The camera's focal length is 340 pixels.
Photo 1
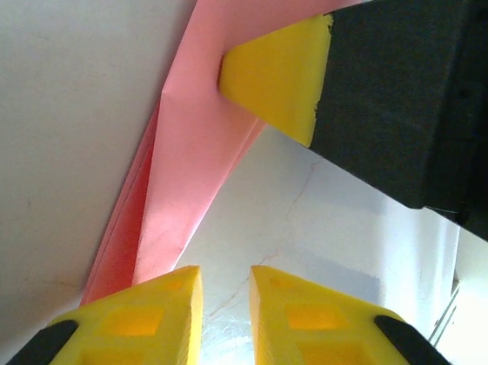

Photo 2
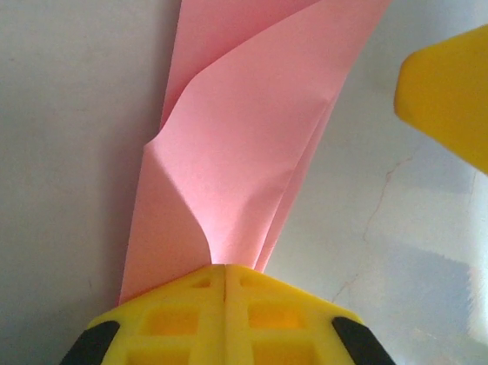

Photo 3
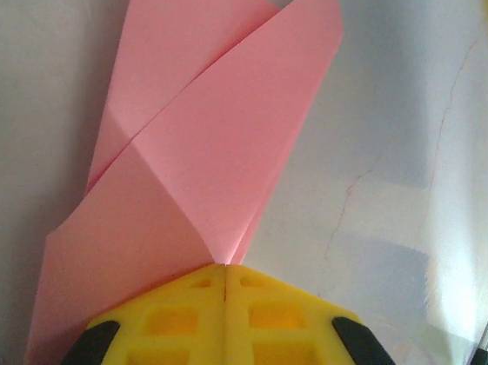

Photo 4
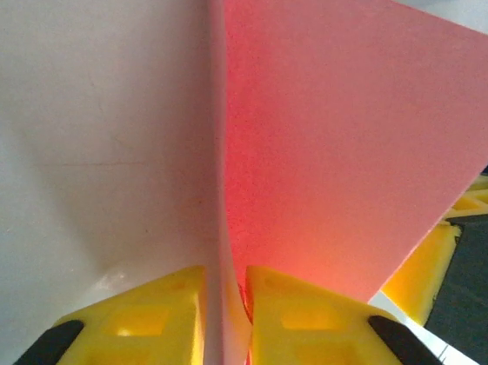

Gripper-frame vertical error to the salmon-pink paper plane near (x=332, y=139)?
2.6 cm up
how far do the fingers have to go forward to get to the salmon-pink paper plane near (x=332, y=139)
4.0 cm
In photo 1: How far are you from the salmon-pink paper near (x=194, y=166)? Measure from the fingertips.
3.8 cm
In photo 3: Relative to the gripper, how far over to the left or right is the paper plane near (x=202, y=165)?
0.6 cm left
